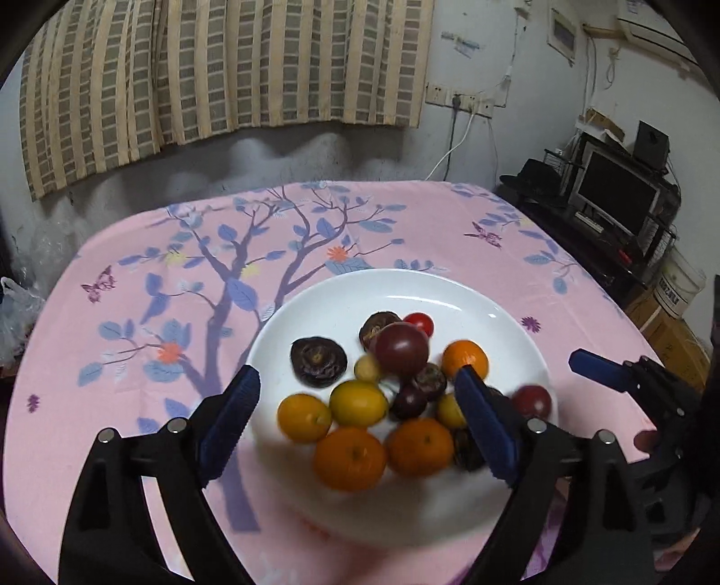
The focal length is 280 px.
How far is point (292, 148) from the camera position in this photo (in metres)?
0.795

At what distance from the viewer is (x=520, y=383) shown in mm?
212

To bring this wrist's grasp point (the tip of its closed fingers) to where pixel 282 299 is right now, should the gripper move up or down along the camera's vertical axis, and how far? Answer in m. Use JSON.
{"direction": "up", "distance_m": 0.031}

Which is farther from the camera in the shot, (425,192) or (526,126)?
(526,126)

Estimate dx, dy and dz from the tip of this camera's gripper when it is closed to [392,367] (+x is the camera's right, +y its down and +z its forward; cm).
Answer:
(2.4, 1.3, 4.9)

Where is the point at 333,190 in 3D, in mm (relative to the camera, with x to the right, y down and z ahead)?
(-41, -190, 471)

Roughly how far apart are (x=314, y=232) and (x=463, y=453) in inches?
12.44

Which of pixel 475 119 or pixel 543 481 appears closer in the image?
pixel 543 481

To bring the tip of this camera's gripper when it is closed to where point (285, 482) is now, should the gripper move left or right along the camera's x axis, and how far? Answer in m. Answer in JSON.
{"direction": "left", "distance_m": 0.043}

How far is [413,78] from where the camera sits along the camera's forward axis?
63.0 cm

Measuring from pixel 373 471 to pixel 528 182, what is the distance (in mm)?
1198

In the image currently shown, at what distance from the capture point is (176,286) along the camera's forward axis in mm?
279

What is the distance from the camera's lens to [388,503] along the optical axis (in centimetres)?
14.6

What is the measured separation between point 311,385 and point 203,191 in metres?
0.852

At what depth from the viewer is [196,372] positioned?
0.211 m

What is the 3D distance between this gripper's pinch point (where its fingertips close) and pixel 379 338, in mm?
59

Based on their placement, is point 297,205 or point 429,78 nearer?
point 297,205

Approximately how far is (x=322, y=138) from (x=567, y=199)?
4.162 feet

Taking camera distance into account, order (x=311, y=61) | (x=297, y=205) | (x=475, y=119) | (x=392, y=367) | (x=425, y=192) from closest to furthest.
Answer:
(x=392, y=367) → (x=297, y=205) → (x=425, y=192) → (x=311, y=61) → (x=475, y=119)

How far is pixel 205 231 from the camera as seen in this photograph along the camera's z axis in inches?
14.25

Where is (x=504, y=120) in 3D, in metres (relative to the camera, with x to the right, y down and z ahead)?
(0.646, -0.769, 0.905)

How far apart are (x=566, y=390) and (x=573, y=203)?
140.3 cm

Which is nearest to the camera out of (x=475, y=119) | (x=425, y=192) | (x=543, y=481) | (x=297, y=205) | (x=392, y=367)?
(x=543, y=481)

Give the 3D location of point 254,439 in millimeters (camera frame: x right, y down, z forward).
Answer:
(-65, 91, 150)

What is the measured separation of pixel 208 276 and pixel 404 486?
29.5 cm

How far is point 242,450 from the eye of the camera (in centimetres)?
16.6

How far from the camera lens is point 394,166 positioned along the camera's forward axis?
0.953m
